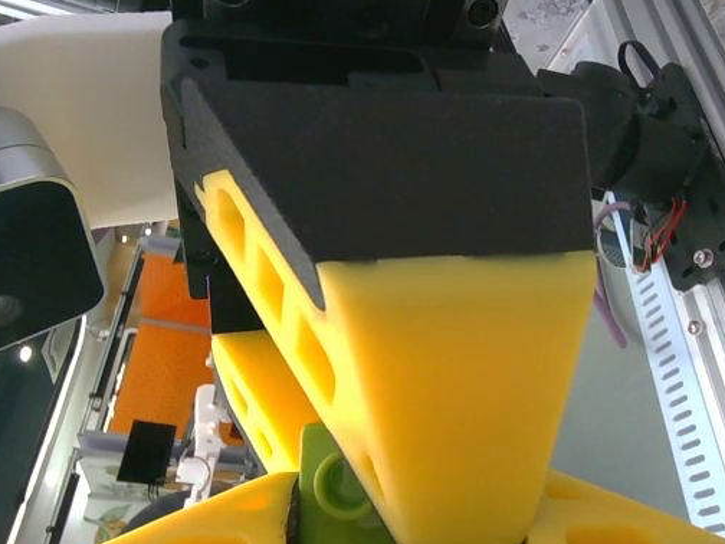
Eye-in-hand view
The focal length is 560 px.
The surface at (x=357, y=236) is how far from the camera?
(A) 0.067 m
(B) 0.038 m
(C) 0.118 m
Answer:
(A) 0.067 m
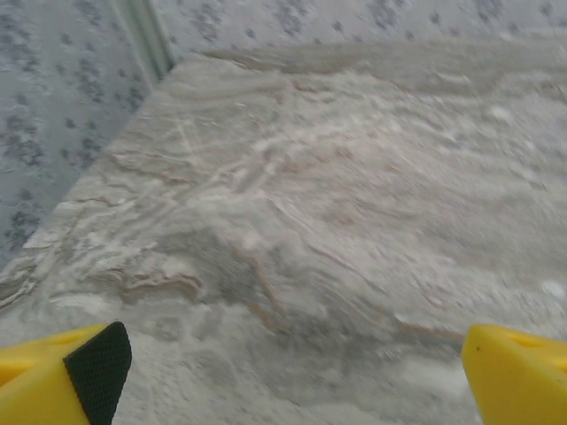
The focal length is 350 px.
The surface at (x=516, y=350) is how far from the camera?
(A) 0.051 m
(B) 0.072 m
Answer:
(B) 0.072 m
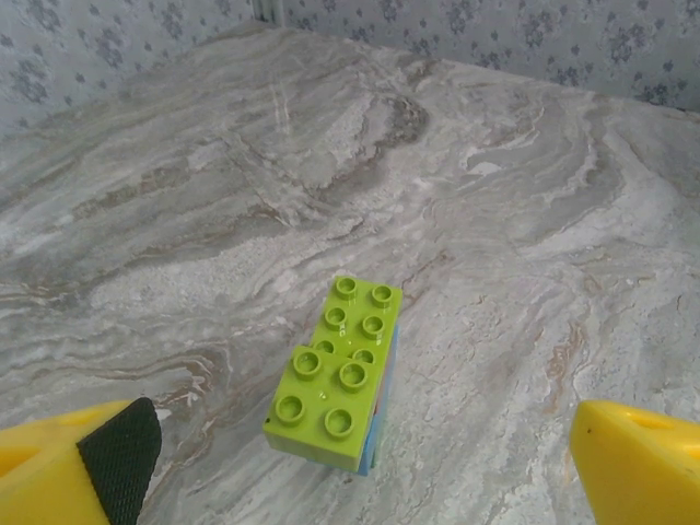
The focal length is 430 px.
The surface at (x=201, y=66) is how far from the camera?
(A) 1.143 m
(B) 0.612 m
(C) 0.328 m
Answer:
(B) 0.612 m
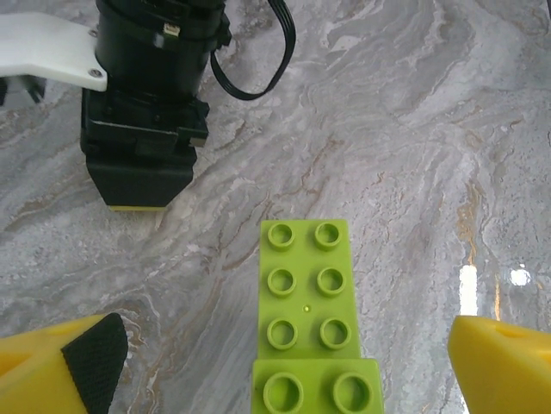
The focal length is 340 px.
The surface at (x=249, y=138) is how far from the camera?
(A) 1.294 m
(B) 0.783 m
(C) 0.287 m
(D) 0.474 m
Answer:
(C) 0.287 m
